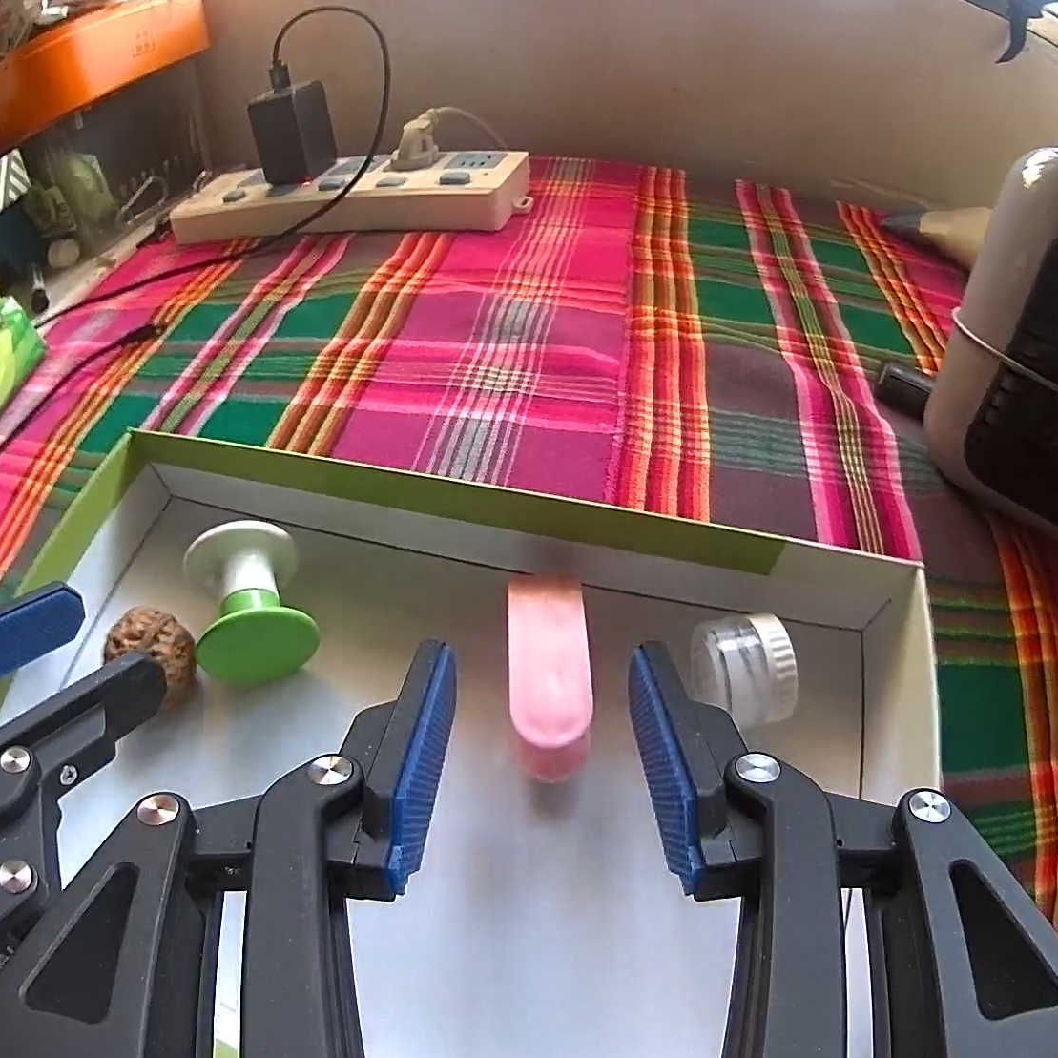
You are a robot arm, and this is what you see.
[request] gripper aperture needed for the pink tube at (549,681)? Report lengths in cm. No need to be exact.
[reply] 2 cm.
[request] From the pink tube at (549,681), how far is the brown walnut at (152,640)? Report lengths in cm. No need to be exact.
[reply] 11 cm.
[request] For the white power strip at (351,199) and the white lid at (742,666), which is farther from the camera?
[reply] The white power strip.
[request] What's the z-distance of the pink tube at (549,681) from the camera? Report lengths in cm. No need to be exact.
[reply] 12 cm.
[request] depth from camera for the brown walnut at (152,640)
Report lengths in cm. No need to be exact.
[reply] 13 cm.
